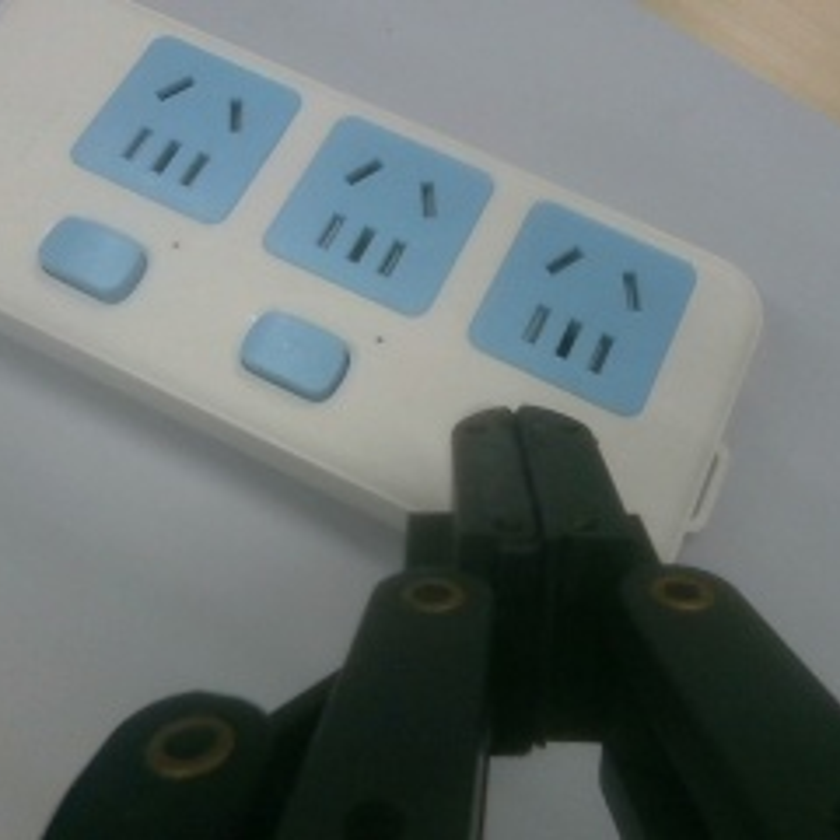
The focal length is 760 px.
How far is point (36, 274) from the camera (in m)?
0.139
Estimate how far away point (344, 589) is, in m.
0.154
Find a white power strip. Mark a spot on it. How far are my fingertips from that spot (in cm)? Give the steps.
Where the fingertips would meet: at (506, 464), depth ≈ 11.2 cm
White power strip: at (330, 285), depth ≈ 14.0 cm
Forward = object depth − fingertip depth = 14.0 − 11.2 = 2.8 cm
Right of the fingertips ≈ -3.0 cm
Down from the fingertips ≈ -3.1 cm
Total distance = √(forward² + right² + down²) = √(2.8² + (-3.0)² + (-3.1)²) = 5.1 cm
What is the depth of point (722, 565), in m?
0.160
